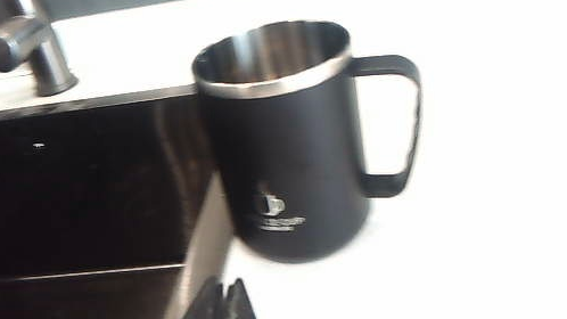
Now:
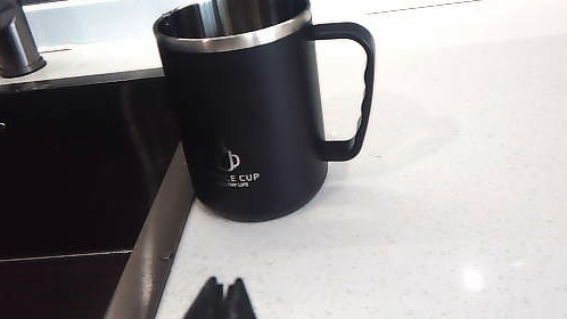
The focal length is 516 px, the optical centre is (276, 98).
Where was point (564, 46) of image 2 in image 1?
out of view
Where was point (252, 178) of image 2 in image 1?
[296, 222]
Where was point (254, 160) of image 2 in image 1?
[298, 204]
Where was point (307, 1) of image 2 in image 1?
[346, 33]
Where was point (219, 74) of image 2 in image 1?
[258, 120]
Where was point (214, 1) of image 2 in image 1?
[251, 34]
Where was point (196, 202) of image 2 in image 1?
[236, 239]
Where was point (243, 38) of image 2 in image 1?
[283, 83]
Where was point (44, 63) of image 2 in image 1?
[77, 80]
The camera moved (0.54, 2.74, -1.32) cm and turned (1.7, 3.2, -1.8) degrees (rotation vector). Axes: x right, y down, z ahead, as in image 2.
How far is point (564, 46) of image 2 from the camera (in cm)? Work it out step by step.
Match in image 1: out of view, so can't triangulate
Depth by eye ≈ 44.7 cm
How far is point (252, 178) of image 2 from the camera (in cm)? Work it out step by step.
Match in image 1: (296, 222)
Lens distortion: small
Without the rotation = (296, 222) rotated by (-1.7, -3.2, 1.8) degrees = (263, 238)
Disparity in y = 238 − 178 = 60 px
Pixels from centre = 238 − 98 = 140 px
Depth = (focal length × move down − pixels from centre × move ahead) / disparity = (516 × 2.74 − 140 × (-1.32)) / 60 = (1413.84 − (-184.8)) / 60 = 1598.64 / 60 = 26.6 cm
